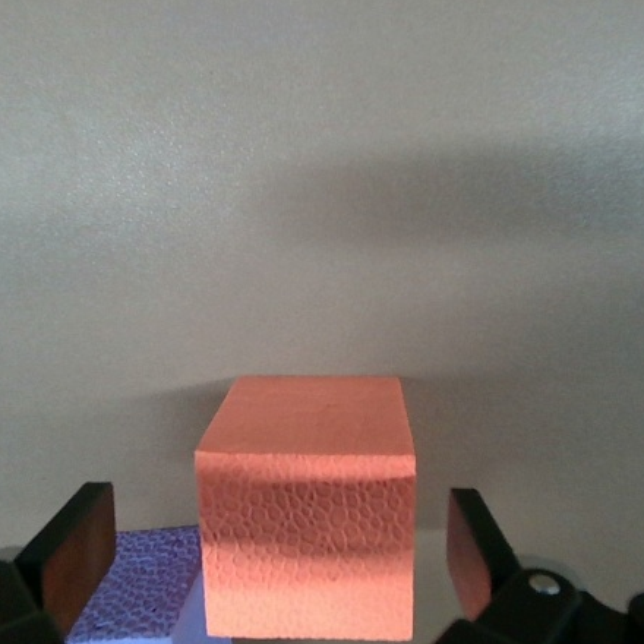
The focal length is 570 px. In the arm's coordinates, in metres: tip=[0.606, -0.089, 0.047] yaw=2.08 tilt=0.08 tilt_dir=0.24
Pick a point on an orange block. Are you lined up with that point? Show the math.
Orange block: pixel (309, 523)
Spot straight below the gripper: (282, 516)
Offset right in the image ≈ 0.008 m
Offset up in the image ≈ 0.001 m
Image right, in the arm's axes = (cos(yaw), sin(yaw)) = (cos(2.08), sin(2.08)) = (-0.487, 0.873)
Image up, in the arm's axes = (-sin(yaw), cos(yaw)) = (-0.873, -0.487)
Move = offset right × image right + offset up × image up = 0.008 × (-0.487, 0.873) + 0.001 × (-0.873, -0.487) = (-0.005, 0.006) m
Goal = tip + move = (0.606, -0.089) + (-0.005, 0.006) = (0.601, -0.083) m
Length of the move = √((-0.005)² + 0.006²) = 0.008 m
Lined up (within 0.02 m)? 0.008 < 0.02, so yes
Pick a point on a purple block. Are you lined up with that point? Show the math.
Purple block: pixel (139, 581)
Spot straight below the gripper: (282, 516)
Offset right in the image ≈ -0.055 m
Offset up in the image ≈ -0.041 m
Image right, in the arm's axes = (cos(yaw), sin(yaw)) = (cos(2.08), sin(2.08)) = (-0.487, 0.873)
Image up, in the arm's axes = (-sin(yaw), cos(yaw)) = (-0.873, -0.487)
Move = offset right × image right + offset up × image up = -0.055 × (-0.487, 0.873) + (-0.041) × (-0.873, -0.487) = (0.063, -0.028) m
Goal = tip + move = (0.606, -0.089) + (0.063, -0.028) = (0.669, -0.117) m
Length of the move = √(0.063² + (-0.028)²) = 0.069 m
Lined up (within 0.02 m)? 0.069 ≥ 0.02, so no
